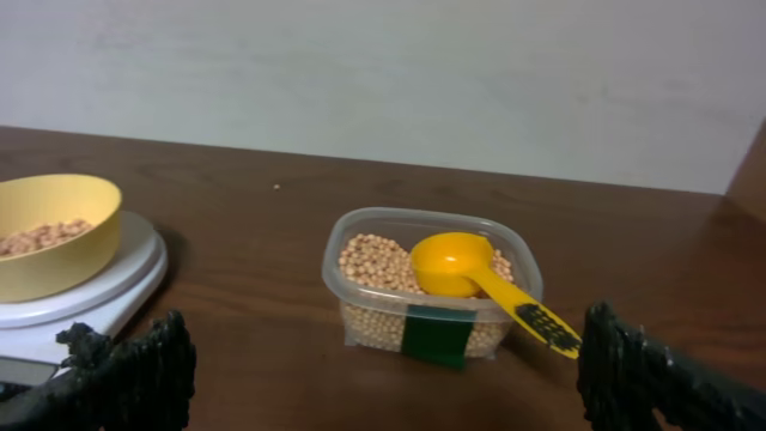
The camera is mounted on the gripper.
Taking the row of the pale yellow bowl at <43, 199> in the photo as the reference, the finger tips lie below it.
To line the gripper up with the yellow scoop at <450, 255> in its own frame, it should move 5.4 cm right and 8.2 cm down.
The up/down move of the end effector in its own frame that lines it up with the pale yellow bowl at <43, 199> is 5.2 cm down.
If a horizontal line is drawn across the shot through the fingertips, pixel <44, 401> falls below it.
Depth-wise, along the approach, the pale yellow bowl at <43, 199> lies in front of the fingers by 22.5 cm.
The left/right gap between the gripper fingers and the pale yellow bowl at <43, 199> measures 28.4 cm left.
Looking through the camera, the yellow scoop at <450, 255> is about 29.9 cm away.
